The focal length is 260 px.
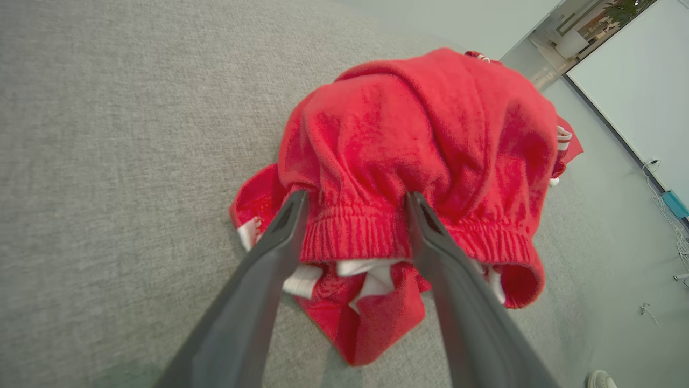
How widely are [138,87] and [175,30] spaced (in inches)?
2.16

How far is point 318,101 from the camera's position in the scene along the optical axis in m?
0.102

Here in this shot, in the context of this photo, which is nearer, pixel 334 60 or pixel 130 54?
pixel 130 54

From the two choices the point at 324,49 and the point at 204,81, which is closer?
the point at 204,81

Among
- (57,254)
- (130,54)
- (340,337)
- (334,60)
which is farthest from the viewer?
(334,60)

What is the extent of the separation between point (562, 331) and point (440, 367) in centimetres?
15.9

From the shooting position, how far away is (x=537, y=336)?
0.617ft

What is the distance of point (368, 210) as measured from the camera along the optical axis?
9.5cm

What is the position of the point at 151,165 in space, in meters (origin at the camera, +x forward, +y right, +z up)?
(0.108, -0.081, 0.009)

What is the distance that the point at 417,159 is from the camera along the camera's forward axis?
9.5 cm

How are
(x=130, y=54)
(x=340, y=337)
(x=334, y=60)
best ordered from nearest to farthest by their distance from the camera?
(x=340, y=337) → (x=130, y=54) → (x=334, y=60)

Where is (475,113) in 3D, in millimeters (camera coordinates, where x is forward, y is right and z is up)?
(95, 48, 26)

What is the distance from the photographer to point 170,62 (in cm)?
13.8

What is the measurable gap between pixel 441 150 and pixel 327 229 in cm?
5.2

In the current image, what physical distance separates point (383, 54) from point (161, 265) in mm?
277

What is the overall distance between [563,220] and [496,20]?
0.839m

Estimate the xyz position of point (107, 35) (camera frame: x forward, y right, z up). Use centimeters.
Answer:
(12.9, -12.3, 7.8)

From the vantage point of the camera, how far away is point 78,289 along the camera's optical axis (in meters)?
0.079

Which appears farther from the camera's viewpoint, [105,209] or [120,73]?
[120,73]

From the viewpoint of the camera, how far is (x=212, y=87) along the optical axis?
5.64 inches

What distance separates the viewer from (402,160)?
94 millimetres

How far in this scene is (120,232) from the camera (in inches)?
3.62

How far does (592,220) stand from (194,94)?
52.0cm
